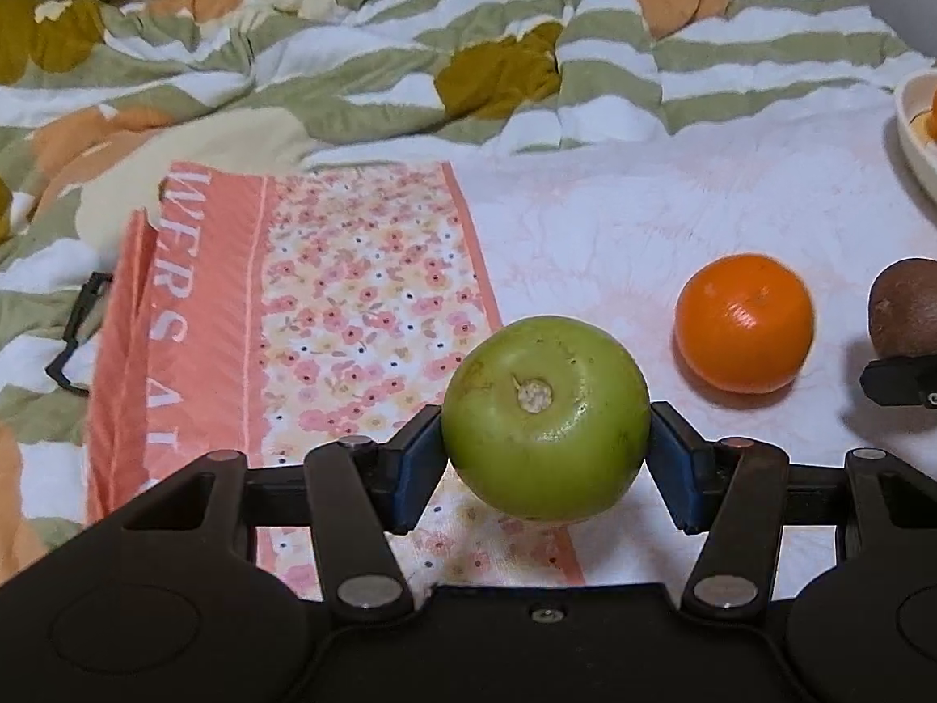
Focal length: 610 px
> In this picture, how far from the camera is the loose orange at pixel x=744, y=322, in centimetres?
21.5 centimetres
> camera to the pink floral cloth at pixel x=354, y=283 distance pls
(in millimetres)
271 millimetres
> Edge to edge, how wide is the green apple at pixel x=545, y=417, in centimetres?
4.7 centimetres
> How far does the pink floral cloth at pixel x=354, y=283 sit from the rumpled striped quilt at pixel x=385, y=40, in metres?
0.561 metres
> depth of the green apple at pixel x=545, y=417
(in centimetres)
12.5 centimetres
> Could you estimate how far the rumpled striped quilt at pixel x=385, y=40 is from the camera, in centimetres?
72.0 centimetres
